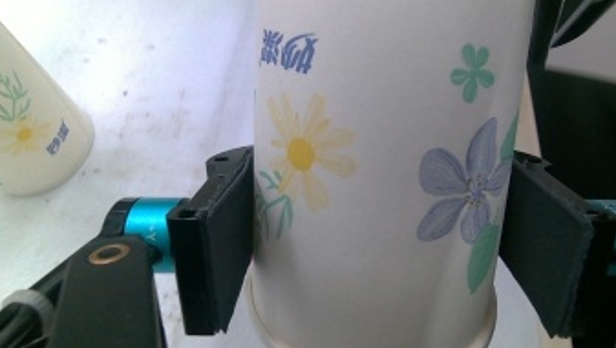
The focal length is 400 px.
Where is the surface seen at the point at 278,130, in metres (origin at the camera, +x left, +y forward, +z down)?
(0.005, 0.074, -0.008)

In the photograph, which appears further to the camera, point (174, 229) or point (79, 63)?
point (79, 63)

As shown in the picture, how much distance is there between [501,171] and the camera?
0.238ft

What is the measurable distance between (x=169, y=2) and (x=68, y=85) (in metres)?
0.07

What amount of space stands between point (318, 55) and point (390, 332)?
53 millimetres

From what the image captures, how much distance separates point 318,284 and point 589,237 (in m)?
0.05

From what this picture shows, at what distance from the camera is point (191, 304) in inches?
3.05

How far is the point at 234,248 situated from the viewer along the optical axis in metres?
0.09

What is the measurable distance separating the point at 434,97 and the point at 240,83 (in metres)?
0.16

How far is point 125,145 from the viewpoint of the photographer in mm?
207

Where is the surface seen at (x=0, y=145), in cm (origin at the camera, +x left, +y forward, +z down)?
(12.1, 16.6, -1.1)

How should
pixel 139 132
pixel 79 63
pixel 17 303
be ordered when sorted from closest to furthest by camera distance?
pixel 17 303, pixel 139 132, pixel 79 63

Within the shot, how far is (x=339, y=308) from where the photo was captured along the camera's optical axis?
0.252 feet

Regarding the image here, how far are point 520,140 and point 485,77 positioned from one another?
131mm

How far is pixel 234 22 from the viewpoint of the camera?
0.756ft

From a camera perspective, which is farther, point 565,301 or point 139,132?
point 139,132

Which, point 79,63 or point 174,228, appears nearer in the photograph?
point 174,228

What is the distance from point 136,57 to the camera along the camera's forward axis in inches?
9.09

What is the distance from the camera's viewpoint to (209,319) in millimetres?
78

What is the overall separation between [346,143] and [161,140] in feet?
0.52

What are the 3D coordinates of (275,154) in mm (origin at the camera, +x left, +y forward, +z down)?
(6, 77, -4)

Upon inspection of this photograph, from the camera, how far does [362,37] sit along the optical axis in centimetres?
6.2

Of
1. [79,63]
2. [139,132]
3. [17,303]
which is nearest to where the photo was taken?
[17,303]
